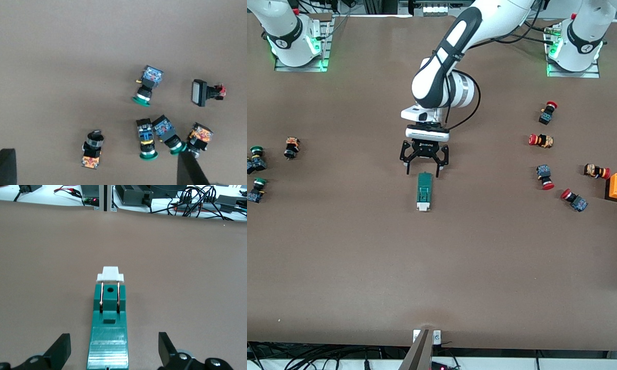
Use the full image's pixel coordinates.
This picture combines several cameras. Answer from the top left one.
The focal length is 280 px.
The distance from the gripper fingertips to the green-capped buttons at (147, 136) is what? [cm]
Answer: 40.9
